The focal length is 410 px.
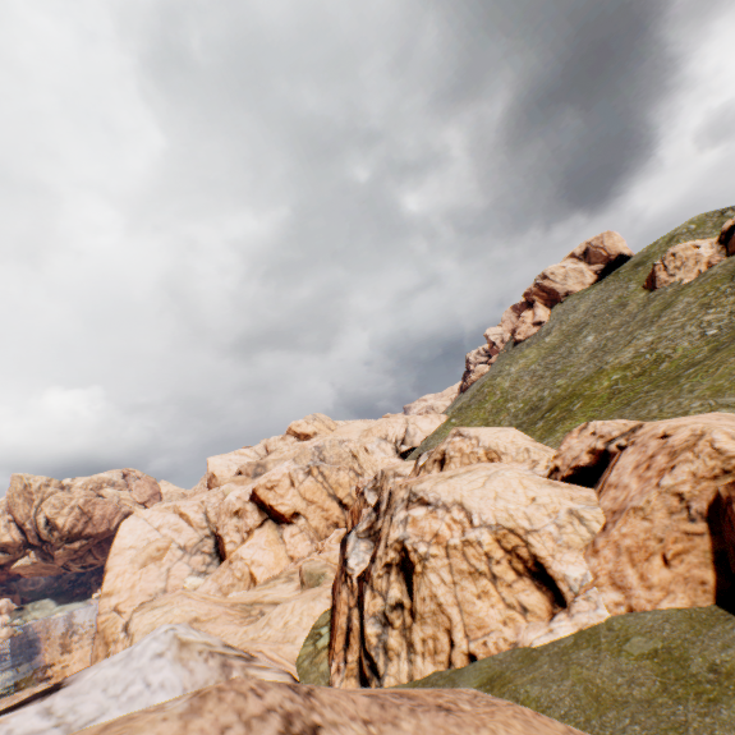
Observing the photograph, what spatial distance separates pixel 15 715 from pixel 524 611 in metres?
13.2

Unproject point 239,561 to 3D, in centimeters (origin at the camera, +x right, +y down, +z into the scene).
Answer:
(-1879, 2852, 5920)

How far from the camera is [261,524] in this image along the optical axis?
2590 inches

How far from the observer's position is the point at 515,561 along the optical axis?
1437 centimetres

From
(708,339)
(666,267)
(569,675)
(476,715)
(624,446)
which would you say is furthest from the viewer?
(666,267)

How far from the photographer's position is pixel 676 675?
28.1 feet

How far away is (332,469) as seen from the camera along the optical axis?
69.6 m

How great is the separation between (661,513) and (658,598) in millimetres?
2226

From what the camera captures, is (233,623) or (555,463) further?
(233,623)

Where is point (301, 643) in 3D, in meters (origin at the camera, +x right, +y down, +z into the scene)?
(-3.34, 13.74, 20.24)

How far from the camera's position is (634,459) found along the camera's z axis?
1560 cm

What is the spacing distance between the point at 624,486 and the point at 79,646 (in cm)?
9277

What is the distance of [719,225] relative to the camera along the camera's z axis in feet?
260

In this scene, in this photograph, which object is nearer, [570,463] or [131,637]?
[570,463]

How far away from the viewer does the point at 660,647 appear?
9.53m

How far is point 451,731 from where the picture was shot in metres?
5.54

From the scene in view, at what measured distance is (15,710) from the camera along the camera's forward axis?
6.27 metres

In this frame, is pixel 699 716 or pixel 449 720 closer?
pixel 449 720

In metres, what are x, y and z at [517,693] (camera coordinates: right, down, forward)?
(3.71, 8.16, 10.40)

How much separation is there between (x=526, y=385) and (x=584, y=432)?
55870 mm

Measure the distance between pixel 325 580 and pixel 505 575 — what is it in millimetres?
22926

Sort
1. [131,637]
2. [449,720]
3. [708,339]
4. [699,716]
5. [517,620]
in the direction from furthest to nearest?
[708,339]
[131,637]
[517,620]
[699,716]
[449,720]

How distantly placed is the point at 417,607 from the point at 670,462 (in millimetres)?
9918
